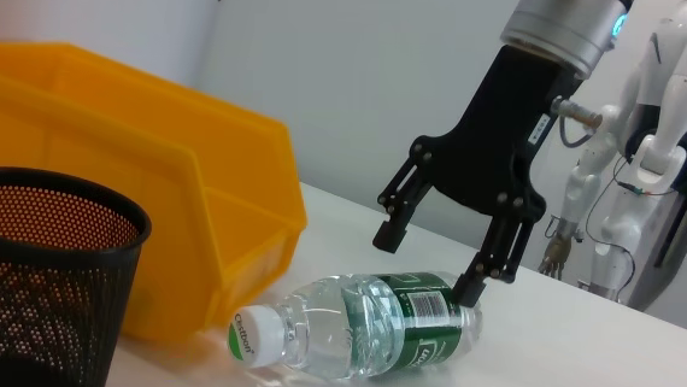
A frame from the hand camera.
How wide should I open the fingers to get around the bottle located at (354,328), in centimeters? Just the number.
6.1

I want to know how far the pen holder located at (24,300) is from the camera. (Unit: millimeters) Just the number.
271

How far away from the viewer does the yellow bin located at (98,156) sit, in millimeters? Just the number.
388

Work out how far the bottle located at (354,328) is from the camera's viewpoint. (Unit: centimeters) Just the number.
41.7

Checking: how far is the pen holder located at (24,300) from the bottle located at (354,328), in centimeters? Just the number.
20.2

